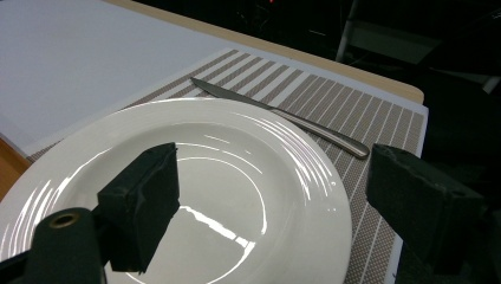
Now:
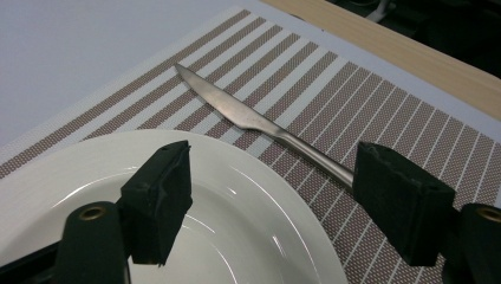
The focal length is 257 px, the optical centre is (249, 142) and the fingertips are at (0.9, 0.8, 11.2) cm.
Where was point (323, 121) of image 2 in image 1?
[300, 103]
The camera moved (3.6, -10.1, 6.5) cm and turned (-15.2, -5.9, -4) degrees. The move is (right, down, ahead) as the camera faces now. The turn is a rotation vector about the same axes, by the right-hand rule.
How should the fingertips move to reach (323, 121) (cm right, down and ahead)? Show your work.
Match in image 1: (300, 103)
Lens distortion: small
With the camera's turn undone = (300, 103) rotated by (15.2, 5.9, 4) degrees = (339, 31)
Parallax in y = 31 - 121 = -90 px
Pixels from centre = 31 - 142 = -111 px
Depth = (focal length * move down - pixels from centre * move ahead) / parallax = (257 * (-10.1) - (-111) * 6.5) / (-90) = (-2595.7 - (-721.5)) / (-90) = -1874.2 / (-90) = 20.8 cm
Right of the camera = (x - centre x) * depth / focal length = (323 - 249) * 20.8 / 257 = 6.0 cm
Down from the camera = (y - centre y) * depth / focal length = (121 - 142) * 20.8 / 257 = -1.7 cm
From the fingertips = (right, down, depth) - fingertips = (6.0, -1.7, 20.8) - (0.9, 0.8, 11.2) = (5.1, -2.5, 9.6) cm
Between the fingers? no
